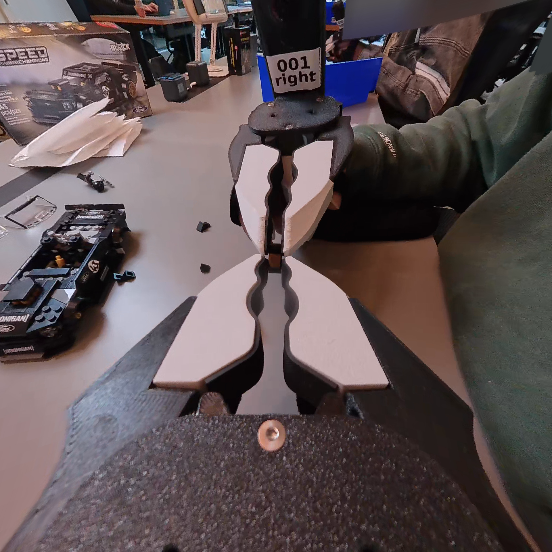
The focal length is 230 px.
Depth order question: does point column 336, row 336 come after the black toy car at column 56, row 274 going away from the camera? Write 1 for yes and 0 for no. 0
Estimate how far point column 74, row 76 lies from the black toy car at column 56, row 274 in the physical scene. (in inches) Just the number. 18.3
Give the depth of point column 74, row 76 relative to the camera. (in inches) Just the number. 16.8
